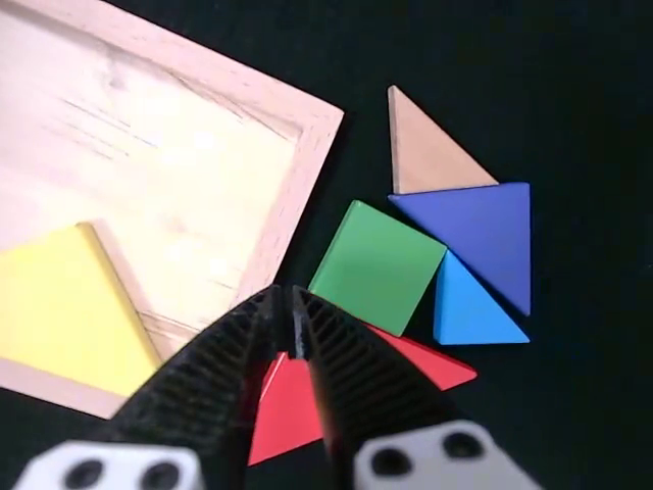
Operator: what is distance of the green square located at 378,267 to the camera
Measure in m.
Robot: 0.160 metres
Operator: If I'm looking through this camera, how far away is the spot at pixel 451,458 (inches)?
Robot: 2.9 inches
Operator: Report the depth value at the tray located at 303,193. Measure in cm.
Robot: 15.5 centimetres
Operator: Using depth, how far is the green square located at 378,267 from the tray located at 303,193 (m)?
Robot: 0.036 metres
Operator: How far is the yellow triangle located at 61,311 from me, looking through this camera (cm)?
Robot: 14.8 centimetres
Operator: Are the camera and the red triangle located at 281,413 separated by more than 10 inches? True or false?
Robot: False
